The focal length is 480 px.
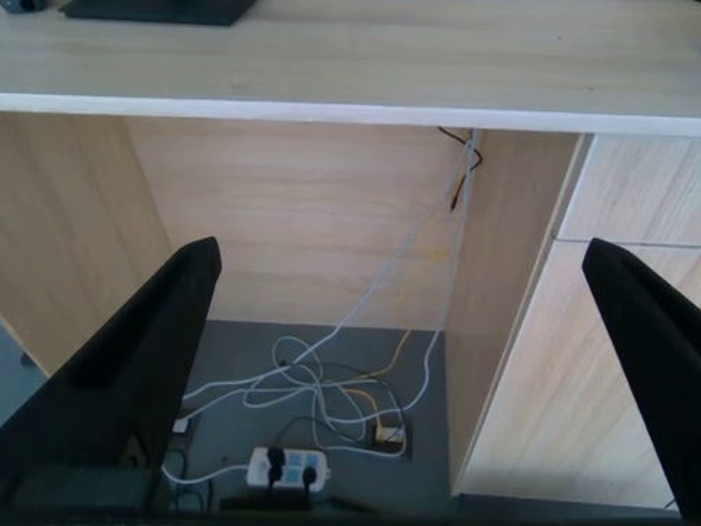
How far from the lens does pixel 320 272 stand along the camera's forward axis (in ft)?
4.100

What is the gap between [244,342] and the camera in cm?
137.2

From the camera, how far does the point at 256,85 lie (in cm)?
45.0

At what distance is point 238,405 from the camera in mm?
1250

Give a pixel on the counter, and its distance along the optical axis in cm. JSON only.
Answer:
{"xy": [342, 66], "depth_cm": 48.0}

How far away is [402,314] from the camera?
1339mm

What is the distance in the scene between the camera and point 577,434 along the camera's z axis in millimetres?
799

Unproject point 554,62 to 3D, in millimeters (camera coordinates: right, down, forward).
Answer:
(210, -206, 485)

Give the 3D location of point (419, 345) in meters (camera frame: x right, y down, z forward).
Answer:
(0.196, 0.231, 1.318)

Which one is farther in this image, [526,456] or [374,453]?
[374,453]

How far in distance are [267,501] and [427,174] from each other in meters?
0.809

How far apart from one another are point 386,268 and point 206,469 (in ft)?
2.134

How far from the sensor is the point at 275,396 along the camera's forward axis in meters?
1.256

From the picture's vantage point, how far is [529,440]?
0.824 meters

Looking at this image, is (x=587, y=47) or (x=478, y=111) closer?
(x=478, y=111)

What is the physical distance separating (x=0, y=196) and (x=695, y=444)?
2.826 feet

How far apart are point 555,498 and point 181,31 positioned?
1.096 meters

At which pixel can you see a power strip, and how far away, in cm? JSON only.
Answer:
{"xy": [286, 468], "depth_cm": 110.4}

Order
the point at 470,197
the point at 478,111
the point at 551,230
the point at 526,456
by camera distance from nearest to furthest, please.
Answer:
the point at 478,111 → the point at 551,230 → the point at 526,456 → the point at 470,197
